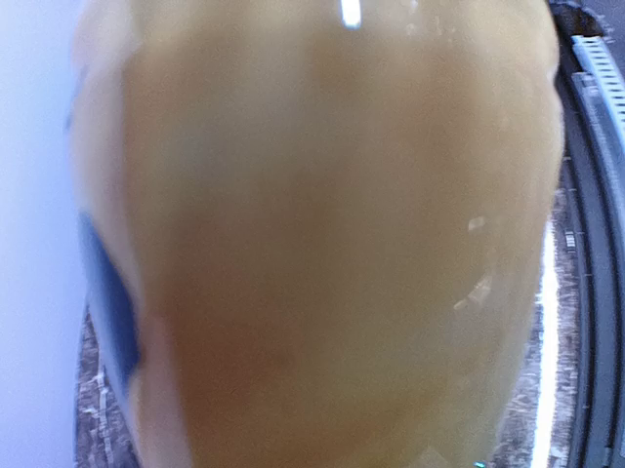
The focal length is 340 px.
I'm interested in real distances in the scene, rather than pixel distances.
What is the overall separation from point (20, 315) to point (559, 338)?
0.731 metres

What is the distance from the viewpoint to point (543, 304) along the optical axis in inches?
9.31

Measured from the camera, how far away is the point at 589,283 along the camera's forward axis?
22.1cm

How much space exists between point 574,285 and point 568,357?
0.209ft

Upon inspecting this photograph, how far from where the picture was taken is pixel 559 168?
0.262m

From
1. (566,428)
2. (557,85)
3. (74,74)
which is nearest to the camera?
(566,428)

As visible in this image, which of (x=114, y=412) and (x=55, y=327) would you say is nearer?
(x=114, y=412)

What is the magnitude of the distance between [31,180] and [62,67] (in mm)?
237

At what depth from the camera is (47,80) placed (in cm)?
45.7

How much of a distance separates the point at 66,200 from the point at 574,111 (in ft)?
2.558

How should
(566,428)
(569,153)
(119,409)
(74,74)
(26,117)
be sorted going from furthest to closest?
(74,74) → (26,117) → (119,409) → (569,153) → (566,428)

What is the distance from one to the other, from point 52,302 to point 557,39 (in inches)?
34.67

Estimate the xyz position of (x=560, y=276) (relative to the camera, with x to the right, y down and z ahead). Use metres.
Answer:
(0.227, 0.037, 0.236)

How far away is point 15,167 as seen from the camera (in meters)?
0.418

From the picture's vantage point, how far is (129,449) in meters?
0.374

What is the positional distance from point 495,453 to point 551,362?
0.302ft

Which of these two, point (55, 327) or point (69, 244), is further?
point (69, 244)

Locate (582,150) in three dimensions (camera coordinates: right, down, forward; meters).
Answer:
(0.285, -0.087, 0.253)

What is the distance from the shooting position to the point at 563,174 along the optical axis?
258mm

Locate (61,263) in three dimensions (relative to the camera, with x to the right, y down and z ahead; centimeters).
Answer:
(-44.3, 5.2, 49.8)

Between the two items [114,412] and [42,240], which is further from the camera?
[42,240]

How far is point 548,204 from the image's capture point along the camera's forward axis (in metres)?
0.260

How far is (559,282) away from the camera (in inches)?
9.26
